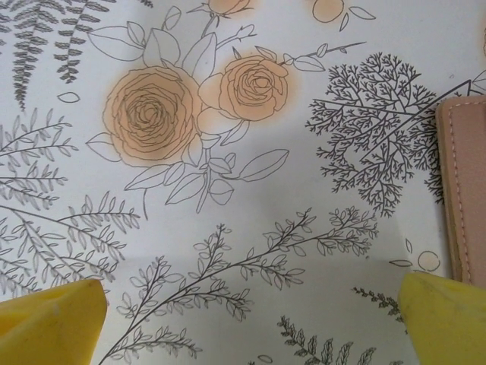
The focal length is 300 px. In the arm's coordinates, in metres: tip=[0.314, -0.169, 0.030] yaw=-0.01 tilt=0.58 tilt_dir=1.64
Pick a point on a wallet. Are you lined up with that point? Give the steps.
Wallet: pixel (461, 115)
Where the gripper would land: (253, 281)
Offset right in the picture ≈ 0.074 m
Offset up in the picture ≈ 0.058 m
Picture right, in the arm's axes = (cos(yaw), sin(yaw)) = (cos(-0.01), sin(-0.01)) = (1.000, -0.010)
Picture up, in the arm's axes = (-sin(yaw), cos(yaw)) = (0.010, 1.000)
Move = offset right * picture right + offset up * picture up = 0.074 * (1.000, -0.010) + 0.058 * (0.010, 1.000) = (0.075, 0.057) m
New position = tip + move = (0.314, -0.169) + (0.075, 0.057) = (0.389, -0.112) m
Length of the move = sqrt(0.075^2 + 0.057^2) = 0.094 m
Lined up (within 0.02 m)? 0.094 >= 0.02, so no
